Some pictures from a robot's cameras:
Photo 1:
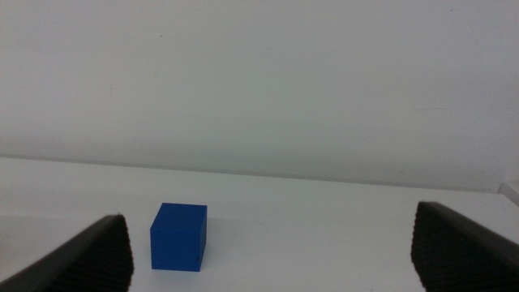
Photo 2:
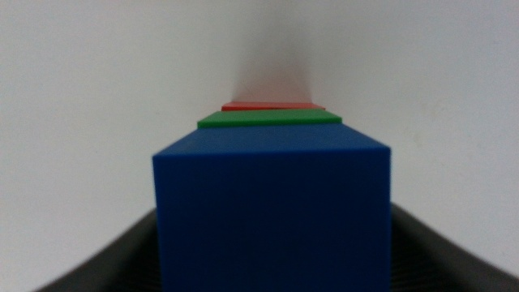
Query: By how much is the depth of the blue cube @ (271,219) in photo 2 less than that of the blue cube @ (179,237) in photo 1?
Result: 281 mm
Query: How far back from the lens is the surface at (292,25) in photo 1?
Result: Approx. 570 mm
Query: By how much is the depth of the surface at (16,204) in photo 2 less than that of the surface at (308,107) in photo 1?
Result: 410 mm
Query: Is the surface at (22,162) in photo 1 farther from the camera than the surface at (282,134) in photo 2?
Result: Yes
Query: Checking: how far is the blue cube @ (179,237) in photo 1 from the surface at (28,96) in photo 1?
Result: Approx. 424 mm
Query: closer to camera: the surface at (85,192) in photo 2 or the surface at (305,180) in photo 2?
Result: The surface at (305,180) in photo 2
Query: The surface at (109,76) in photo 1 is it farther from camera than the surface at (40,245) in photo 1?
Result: Yes
